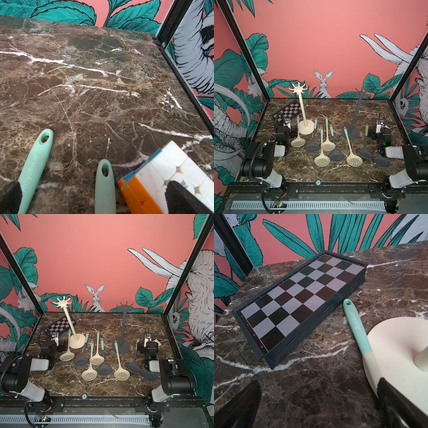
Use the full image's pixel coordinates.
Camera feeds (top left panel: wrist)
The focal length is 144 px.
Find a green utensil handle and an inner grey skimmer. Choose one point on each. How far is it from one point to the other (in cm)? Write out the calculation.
Green utensil handle: at (104, 198), depth ≈ 14.1 cm
Inner grey skimmer: at (34, 168), depth ≈ 14.6 cm
Offset across the image ≈ 7.5 cm
Depth offset = 14.6 - 14.1 = 0.5 cm
Straight-line distance = √(offset across the image² + depth offset²) = √(7.5² + 0.5²) = 7.5 cm
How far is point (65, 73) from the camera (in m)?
0.253
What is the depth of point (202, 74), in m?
0.336
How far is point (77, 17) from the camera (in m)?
0.393
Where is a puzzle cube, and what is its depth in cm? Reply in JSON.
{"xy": [178, 167], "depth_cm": 12.4}
